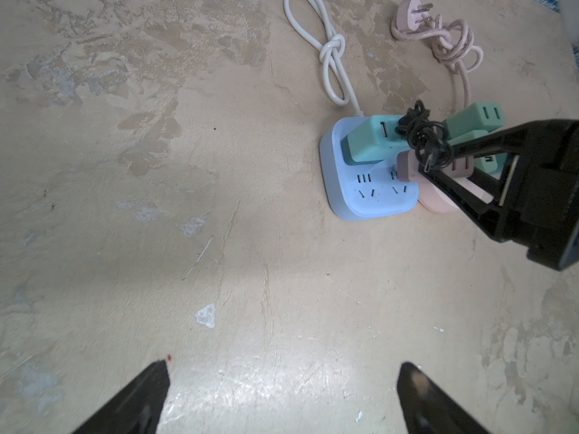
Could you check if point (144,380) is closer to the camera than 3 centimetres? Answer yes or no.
no
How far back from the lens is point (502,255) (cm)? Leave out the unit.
34
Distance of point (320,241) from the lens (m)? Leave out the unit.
0.25
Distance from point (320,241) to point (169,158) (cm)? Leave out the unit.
16
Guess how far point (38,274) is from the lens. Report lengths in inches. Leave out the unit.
7
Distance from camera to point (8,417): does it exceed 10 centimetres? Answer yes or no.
yes
